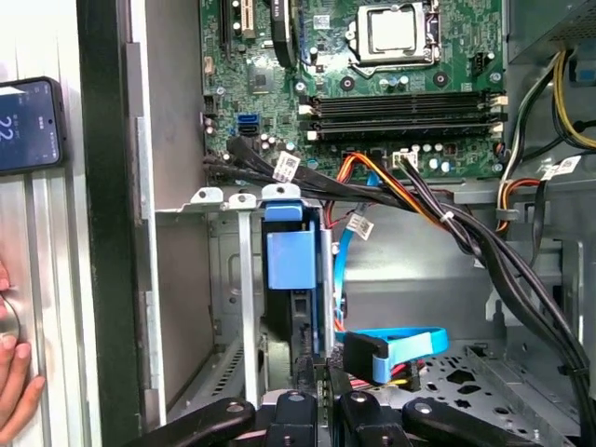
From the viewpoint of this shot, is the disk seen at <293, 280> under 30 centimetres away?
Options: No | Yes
Yes
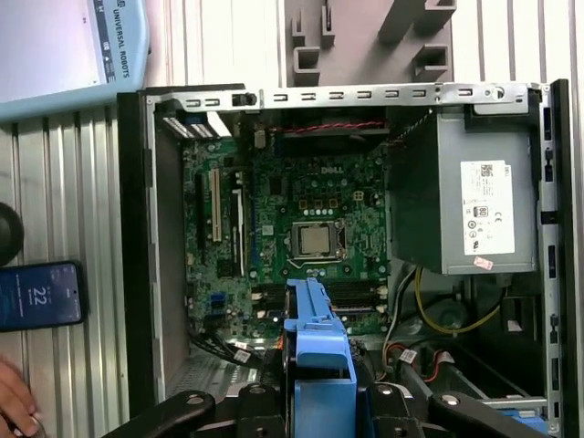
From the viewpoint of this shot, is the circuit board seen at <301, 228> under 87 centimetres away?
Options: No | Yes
Yes
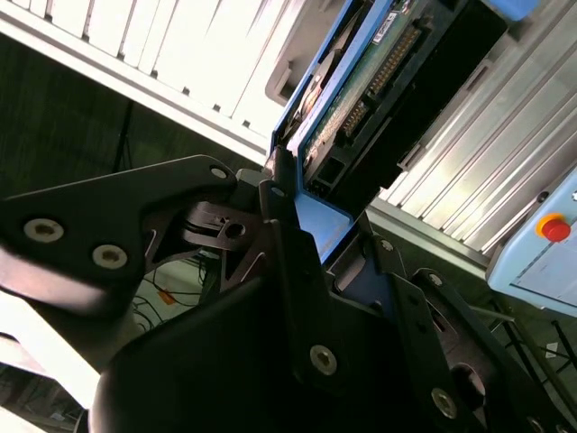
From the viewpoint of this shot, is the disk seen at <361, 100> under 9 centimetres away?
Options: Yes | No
No
